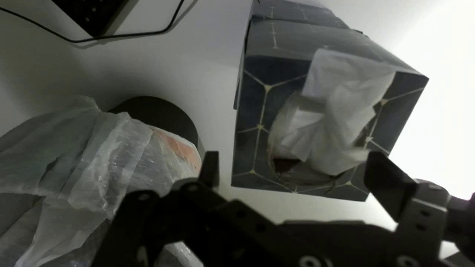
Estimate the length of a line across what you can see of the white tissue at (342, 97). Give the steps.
True span ≈ 7.9 cm
Edge pixels: (307, 163), (364, 58)
Span in pixels = √((364 - 307)² + (163 - 58)²) = 119 px
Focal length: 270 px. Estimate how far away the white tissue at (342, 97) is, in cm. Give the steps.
Depth = focal length × true span / span in pixels = 270 × 7.9 / 119 = 17.9 cm
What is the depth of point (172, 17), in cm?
40.2
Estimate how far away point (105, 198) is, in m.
0.24
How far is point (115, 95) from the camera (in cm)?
48.8
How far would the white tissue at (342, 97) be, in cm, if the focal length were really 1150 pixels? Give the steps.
Depth = focal length × true span / span in pixels = 1150 × 7.9 / 119 = 76.3 cm
